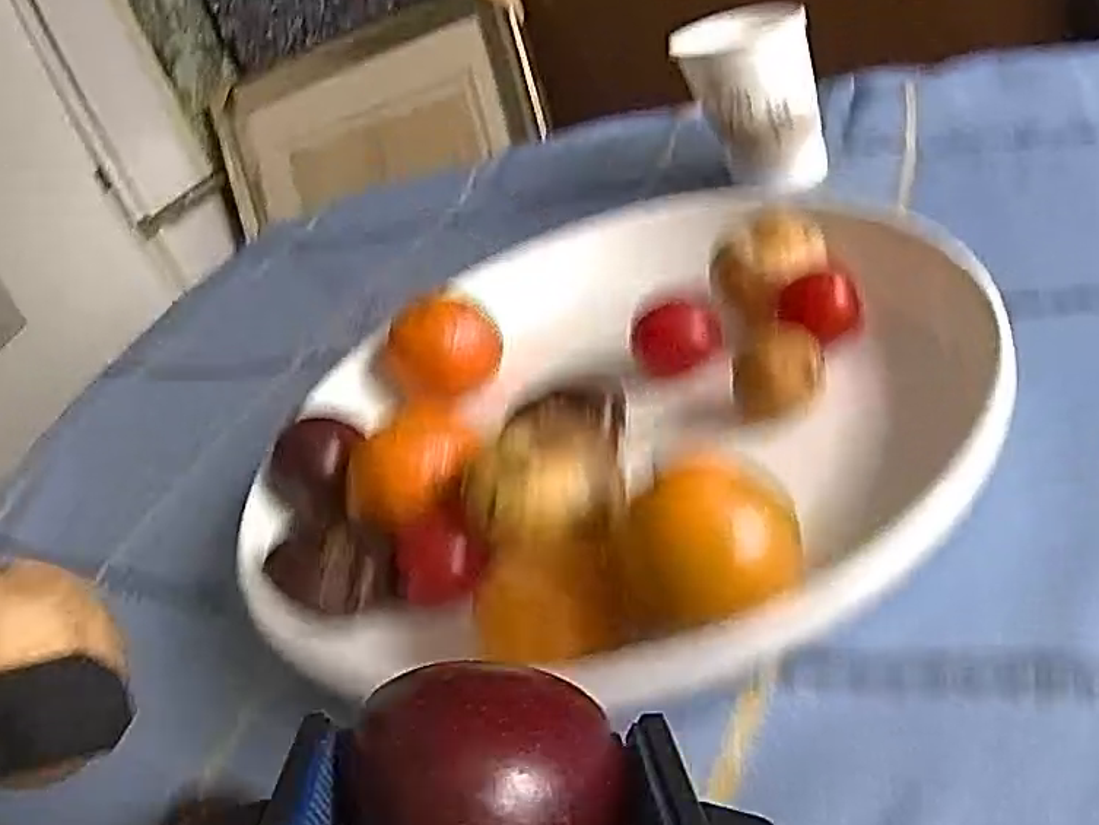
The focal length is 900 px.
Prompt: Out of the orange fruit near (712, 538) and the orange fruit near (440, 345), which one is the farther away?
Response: The orange fruit near (440, 345).

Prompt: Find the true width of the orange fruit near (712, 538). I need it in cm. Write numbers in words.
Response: Four centimetres.

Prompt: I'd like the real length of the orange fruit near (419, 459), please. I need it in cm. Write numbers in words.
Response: Five centimetres.

